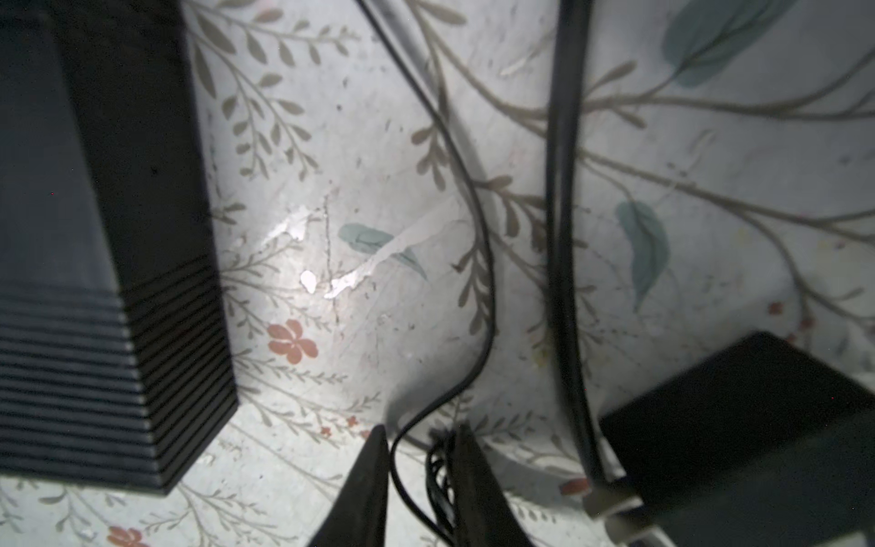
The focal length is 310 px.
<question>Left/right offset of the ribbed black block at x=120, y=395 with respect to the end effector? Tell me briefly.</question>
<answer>From here, 63 millimeters left.</answer>
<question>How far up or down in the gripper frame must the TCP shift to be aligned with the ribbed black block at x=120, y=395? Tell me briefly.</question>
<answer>36 millimeters up relative to the gripper axis.</answer>
